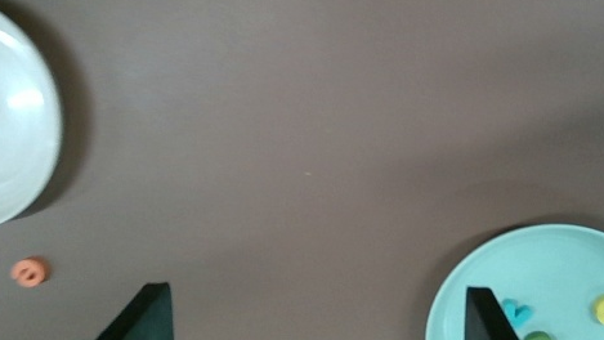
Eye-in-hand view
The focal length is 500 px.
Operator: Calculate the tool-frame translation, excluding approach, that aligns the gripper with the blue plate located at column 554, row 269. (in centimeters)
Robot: right by 17.4; down by 9.2
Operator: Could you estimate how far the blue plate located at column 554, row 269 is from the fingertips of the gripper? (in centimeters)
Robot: 30.1
